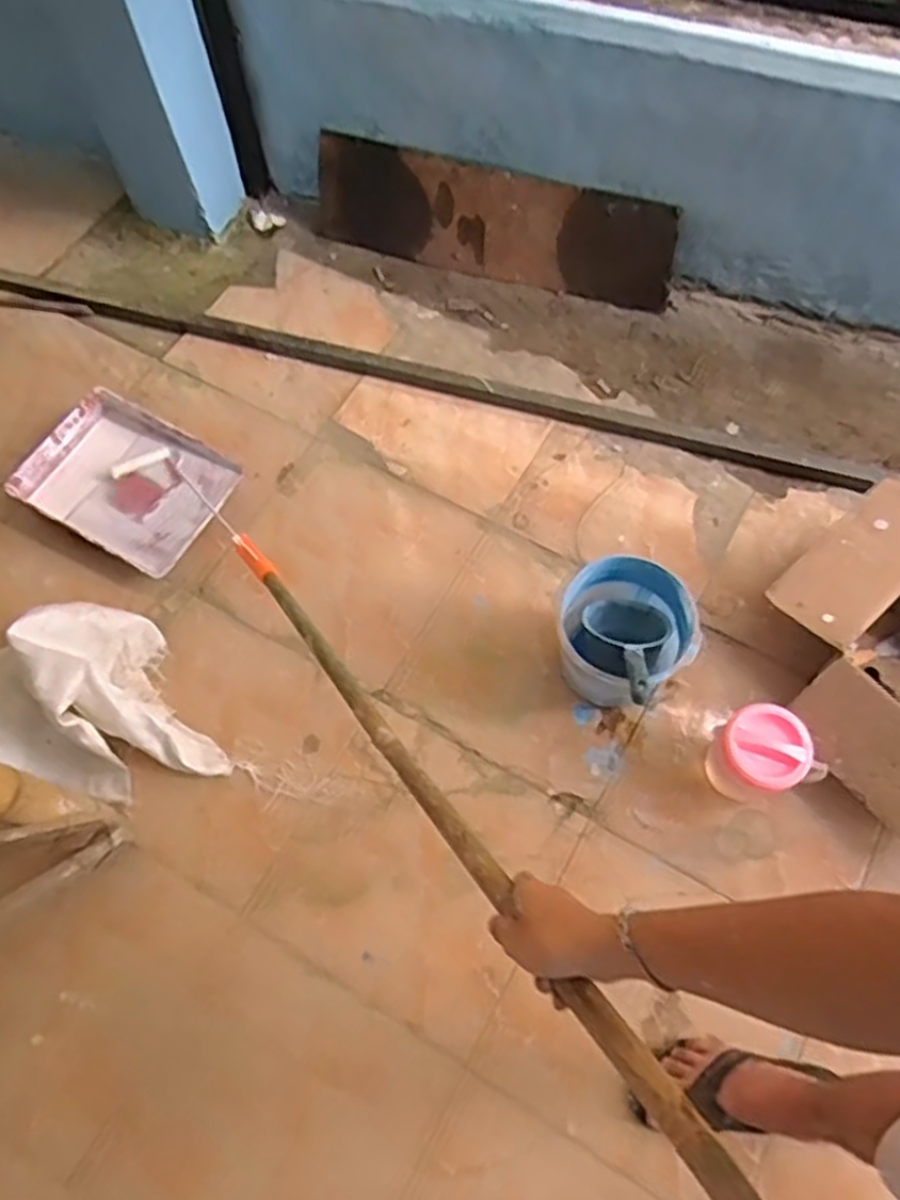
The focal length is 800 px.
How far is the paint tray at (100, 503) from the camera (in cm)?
157.6
